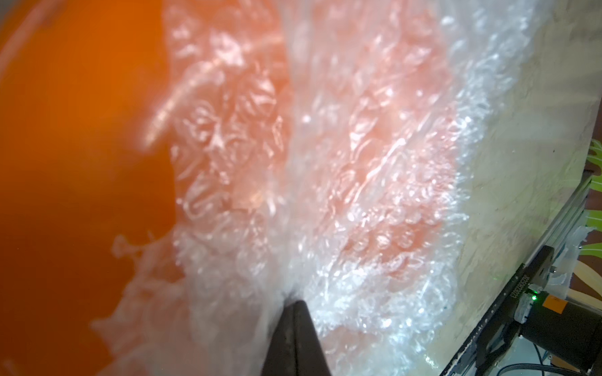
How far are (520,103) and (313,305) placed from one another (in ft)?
0.741

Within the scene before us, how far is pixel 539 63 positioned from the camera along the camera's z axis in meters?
0.189

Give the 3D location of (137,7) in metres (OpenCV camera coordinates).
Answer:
(-0.039, -0.040, 0.052)

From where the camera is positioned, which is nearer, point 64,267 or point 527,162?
point 64,267

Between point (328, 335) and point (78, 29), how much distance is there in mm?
146

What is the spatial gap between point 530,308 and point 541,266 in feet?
0.201

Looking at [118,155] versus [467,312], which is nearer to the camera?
[118,155]

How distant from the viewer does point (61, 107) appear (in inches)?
2.01

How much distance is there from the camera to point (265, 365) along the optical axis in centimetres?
6.3

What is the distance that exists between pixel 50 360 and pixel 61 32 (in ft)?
0.267

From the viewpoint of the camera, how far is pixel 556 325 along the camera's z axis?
274 mm

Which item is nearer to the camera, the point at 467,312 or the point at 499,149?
the point at 499,149

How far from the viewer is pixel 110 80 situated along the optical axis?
0.053 m

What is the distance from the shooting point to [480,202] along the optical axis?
19.6cm

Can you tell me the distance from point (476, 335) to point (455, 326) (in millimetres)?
65

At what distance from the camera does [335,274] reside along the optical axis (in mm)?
114

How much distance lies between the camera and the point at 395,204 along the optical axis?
113 mm

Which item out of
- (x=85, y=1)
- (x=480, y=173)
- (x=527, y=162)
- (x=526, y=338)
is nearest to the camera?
(x=85, y=1)

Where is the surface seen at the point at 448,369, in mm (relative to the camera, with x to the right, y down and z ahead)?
(159, 183, 250)

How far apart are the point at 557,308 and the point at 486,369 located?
0.361 ft

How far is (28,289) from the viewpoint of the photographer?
56 millimetres

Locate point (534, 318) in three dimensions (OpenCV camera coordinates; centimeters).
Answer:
(28.8, 15.1, 29.0)

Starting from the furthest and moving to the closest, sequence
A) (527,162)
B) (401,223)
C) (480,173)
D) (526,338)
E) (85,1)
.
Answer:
(526,338) > (527,162) > (480,173) > (401,223) > (85,1)
